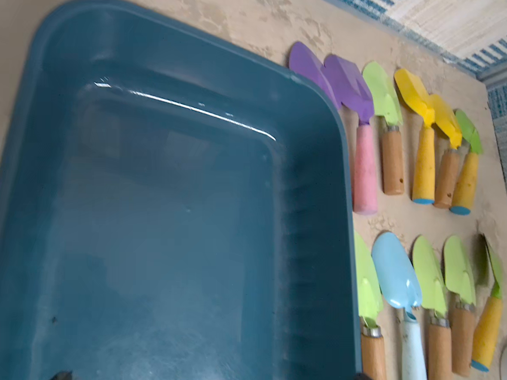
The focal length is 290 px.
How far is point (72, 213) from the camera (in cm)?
20.8
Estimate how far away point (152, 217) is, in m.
0.234
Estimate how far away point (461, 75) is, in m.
0.584
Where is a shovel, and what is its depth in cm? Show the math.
Location: (385, 99)
Edge pixels: (376, 62), (400, 194)
Size in pixels = sqrt((400 - 376)^2 + (194 - 62)^2) = 134 px
True size: about 18.4 cm
Distance from the camera = focal length * true size / size in pixels = 290 * 18.4 / 134 = 39.8 cm
